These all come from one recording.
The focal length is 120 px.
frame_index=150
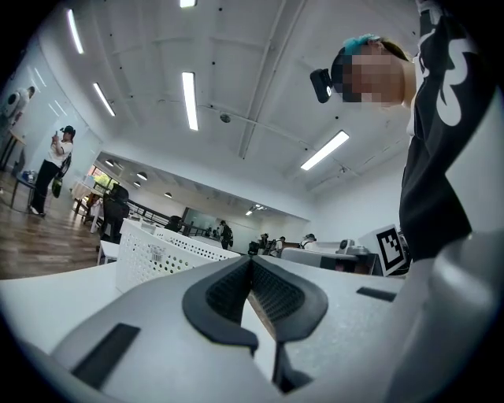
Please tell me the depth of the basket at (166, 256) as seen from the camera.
0.22 meters

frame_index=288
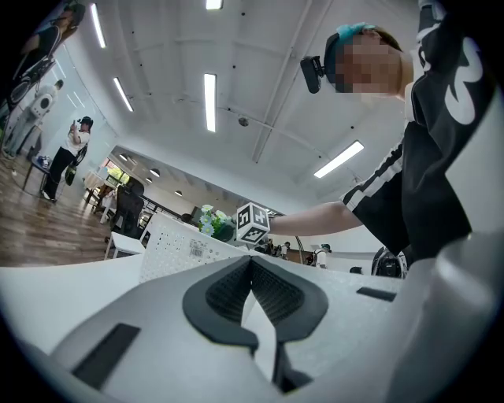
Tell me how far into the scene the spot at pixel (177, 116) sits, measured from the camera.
3.00 meters

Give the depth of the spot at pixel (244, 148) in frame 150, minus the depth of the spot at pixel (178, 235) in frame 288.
2.90 meters

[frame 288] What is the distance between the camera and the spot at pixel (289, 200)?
3.53 meters

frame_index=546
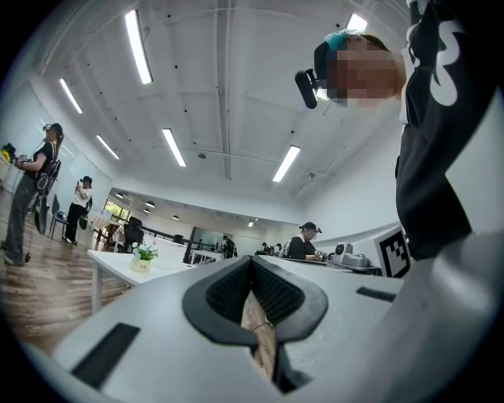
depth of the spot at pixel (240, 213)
3.86 meters

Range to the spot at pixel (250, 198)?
4.08 meters

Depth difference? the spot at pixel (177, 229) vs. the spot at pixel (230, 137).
3.19 meters

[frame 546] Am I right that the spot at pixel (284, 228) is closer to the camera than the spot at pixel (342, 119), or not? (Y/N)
N

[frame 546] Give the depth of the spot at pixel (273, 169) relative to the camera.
3.52 meters

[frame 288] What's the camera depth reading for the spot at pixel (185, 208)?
5.66 meters

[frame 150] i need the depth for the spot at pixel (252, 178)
3.50 meters

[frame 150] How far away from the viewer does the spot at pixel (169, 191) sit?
5.04 meters

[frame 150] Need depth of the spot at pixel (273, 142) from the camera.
2.79 meters

